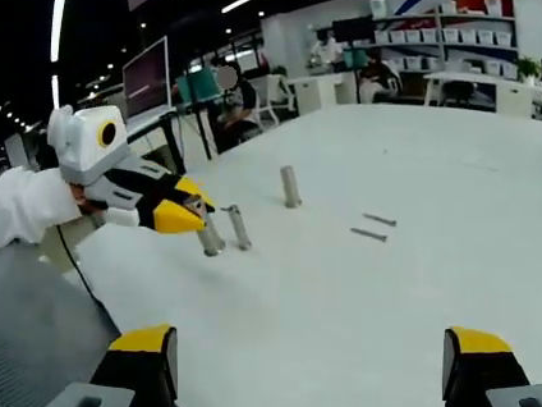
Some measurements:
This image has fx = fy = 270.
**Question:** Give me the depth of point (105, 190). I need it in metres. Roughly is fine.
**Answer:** Approx. 0.24 m

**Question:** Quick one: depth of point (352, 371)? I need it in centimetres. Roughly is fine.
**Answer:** Approx. 18 cm

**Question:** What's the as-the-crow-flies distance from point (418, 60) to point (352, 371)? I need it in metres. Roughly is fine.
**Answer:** Approx. 5.51 m

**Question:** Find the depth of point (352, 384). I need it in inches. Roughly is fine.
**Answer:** Approx. 7 in

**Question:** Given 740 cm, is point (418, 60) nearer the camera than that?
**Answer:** Yep

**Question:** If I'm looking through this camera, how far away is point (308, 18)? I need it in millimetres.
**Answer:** Approx. 5022 mm

